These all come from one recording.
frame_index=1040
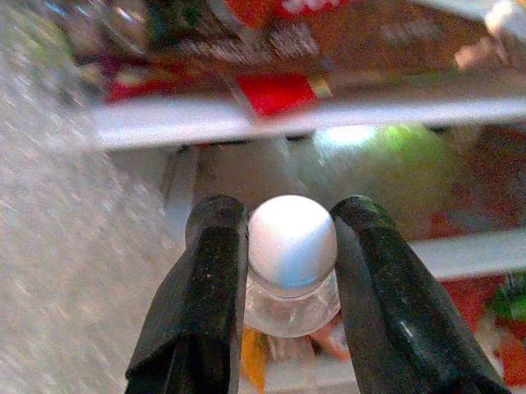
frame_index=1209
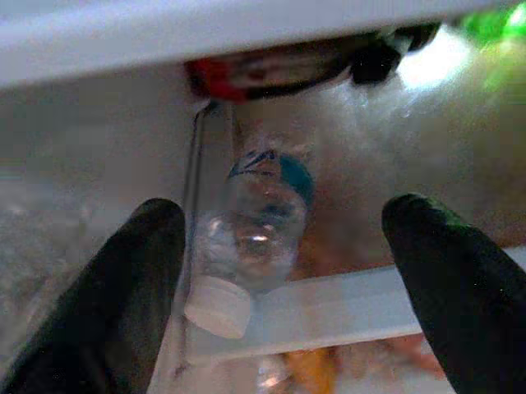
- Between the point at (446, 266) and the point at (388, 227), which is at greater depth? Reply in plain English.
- The point at (388, 227) lies farther out.
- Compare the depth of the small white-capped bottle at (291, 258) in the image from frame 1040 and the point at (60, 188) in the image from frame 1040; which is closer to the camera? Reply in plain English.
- The small white-capped bottle at (291, 258) in the image from frame 1040, I think.
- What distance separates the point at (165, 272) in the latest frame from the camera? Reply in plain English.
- Roughly 80 mm.
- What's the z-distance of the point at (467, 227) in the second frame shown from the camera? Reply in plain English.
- About 80 mm from the camera.
